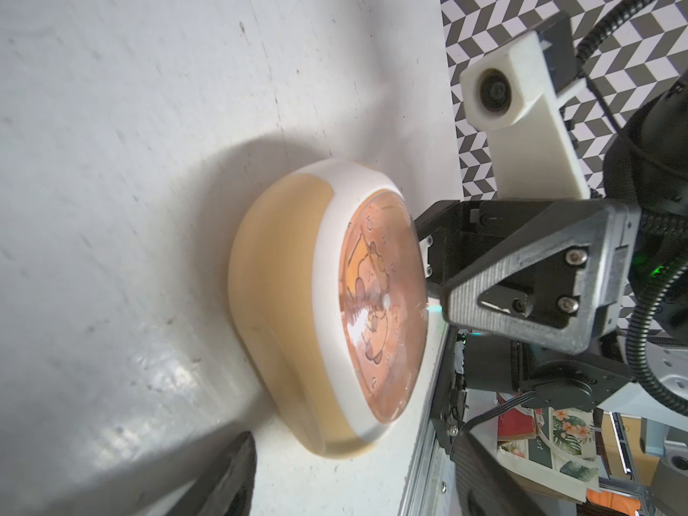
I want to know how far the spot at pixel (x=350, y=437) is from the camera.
9 centimetres
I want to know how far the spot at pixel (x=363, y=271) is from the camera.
9 centimetres
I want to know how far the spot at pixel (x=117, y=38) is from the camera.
7 centimetres
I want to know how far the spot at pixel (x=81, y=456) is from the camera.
6 centimetres
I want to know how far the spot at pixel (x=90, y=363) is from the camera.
6 centimetres
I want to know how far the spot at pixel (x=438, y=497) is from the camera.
29 centimetres
